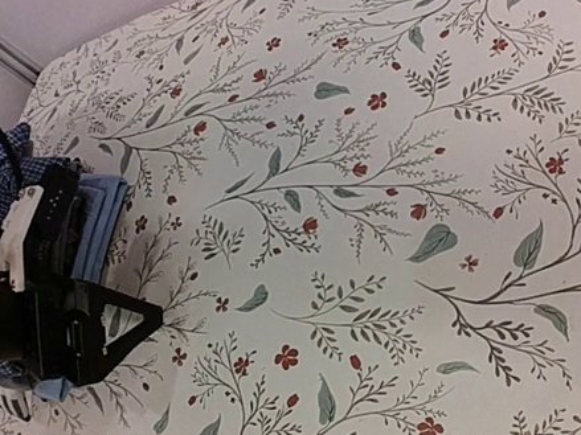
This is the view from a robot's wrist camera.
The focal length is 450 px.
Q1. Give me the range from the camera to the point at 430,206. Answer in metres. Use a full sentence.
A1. The camera is separated from the point at 430,206 by 0.284 m.

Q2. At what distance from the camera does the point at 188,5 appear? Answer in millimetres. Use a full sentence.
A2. In this image, the depth of the point at 188,5 is roughly 529 mm.

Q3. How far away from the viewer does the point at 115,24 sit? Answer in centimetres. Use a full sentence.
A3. The camera is separated from the point at 115,24 by 61.3 cm.

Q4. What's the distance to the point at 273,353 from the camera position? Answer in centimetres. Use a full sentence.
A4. The camera sees the point at 273,353 at a depth of 29.5 cm.

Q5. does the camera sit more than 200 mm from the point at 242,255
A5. yes

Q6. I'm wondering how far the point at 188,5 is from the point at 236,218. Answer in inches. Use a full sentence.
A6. The straight-line distance between the point at 236,218 and the point at 188,5 is 13.3 in.

